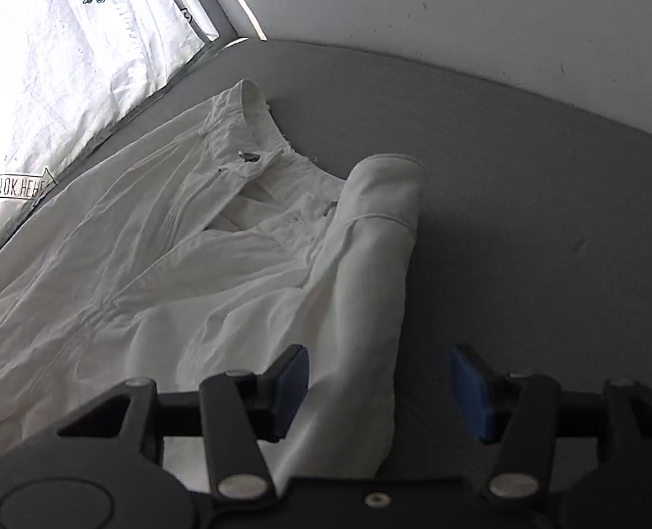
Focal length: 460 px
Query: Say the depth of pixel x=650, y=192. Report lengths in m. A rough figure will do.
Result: 0.18 m
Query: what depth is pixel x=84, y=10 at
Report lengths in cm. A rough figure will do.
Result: 52 cm
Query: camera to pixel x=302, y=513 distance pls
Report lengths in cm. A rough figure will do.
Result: 5 cm
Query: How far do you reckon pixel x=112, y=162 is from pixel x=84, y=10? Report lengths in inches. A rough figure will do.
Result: 12 in
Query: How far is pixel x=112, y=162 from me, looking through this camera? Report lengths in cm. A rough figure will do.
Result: 43 cm
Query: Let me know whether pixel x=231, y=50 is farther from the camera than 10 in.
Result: Yes
